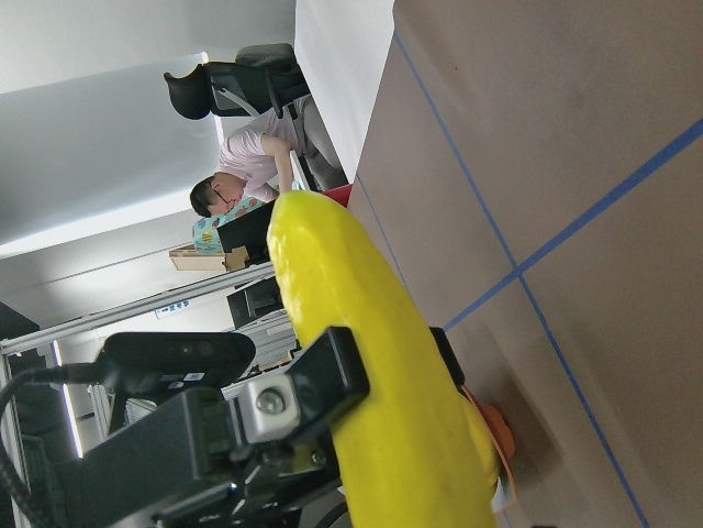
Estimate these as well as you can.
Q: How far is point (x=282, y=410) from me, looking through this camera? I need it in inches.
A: About 6 in.
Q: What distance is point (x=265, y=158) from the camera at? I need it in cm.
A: It's roughly 249 cm from the lens.
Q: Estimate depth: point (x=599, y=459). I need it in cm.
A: The depth is 60 cm.
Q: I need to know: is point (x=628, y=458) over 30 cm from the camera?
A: yes
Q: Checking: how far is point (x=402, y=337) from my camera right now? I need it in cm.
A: About 15 cm.
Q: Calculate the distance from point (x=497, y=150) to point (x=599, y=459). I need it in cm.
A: Around 38 cm.
